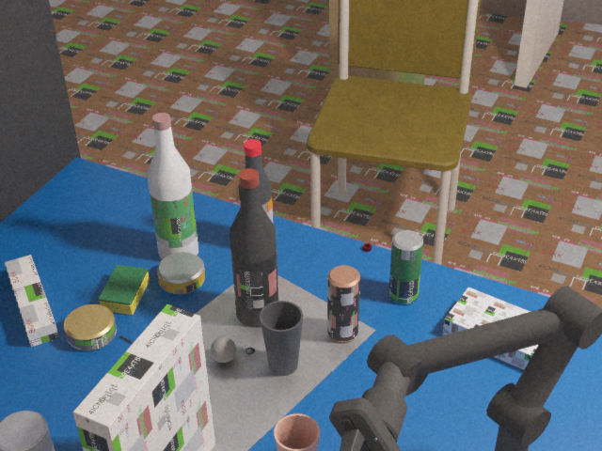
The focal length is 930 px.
Input: Roughly how far is the spot at (601,216) from the can located at (405,267) in the actual scene (m)?
Output: 1.75
Input: What's the range from the camera to the can located at (405,267) (m)?
Output: 1.59
Input: The spot at (504,47) — depth (m)?
Output: 4.04
Input: depth of the box located at (153,393)
Report lengths in m.
Output: 1.18
Input: Say the depth of the spot at (507,6). Report lengths in m.
Output: 4.24
Input: Estimate depth: the spot at (601,216). Report lengths in m.
Output: 3.12
Input: Tell me which of the spot at (340,332) and the spot at (516,438) sits nearer to the lens.
Output: spot at (516,438)
